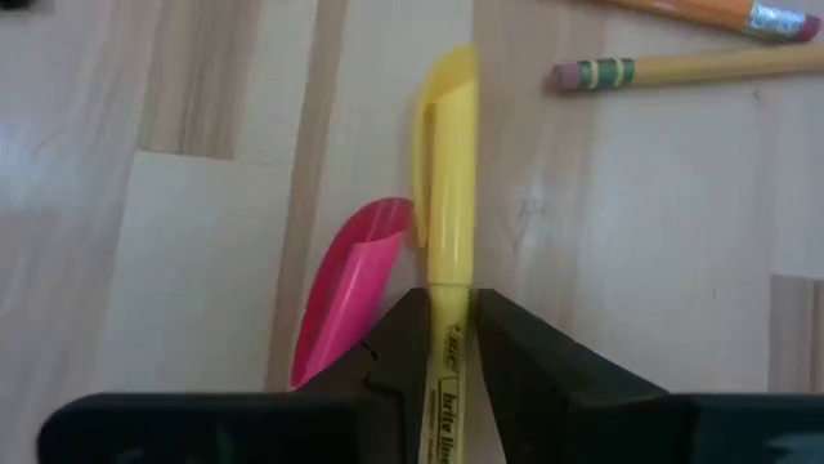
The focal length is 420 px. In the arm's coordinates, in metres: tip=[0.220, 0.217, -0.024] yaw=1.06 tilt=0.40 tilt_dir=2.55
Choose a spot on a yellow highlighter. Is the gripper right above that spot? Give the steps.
Yellow highlighter: pixel (444, 134)
Going straight down, the gripper lands at: (453, 305)
Gap right in the picture ~ -0.004 m
Gap up in the picture ~ 0.041 m
Picture right, in the arm's axes = (cos(yaw), sin(yaw)) = (cos(1.06), sin(1.06)) = (0.489, 0.872)
Picture up, in the arm's axes = (-sin(yaw), cos(yaw)) = (-0.872, 0.489)
Move = gap right * picture right + gap up * picture up = -0.004 * (0.489, 0.872) + 0.041 * (-0.872, 0.489) = (-0.038, 0.017) m
New position = tip + move = (0.220, 0.217) + (-0.038, 0.017) = (0.182, 0.234) m
Distance to move = sqrt((-0.038)**2 + 0.017**2) = 0.042 m
Lined up (within 0.02 m)? 0.042 >= 0.02, so no
